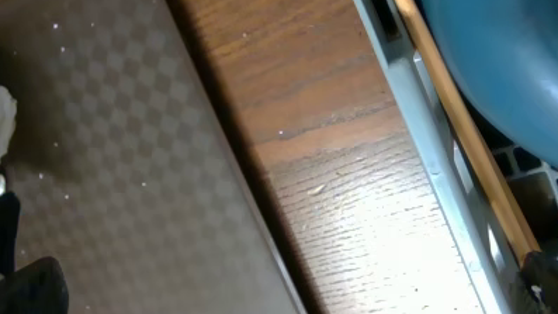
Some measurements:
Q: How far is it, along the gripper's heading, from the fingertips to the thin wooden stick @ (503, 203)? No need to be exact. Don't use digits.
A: nine centimetres
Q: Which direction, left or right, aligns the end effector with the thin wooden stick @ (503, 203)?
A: right
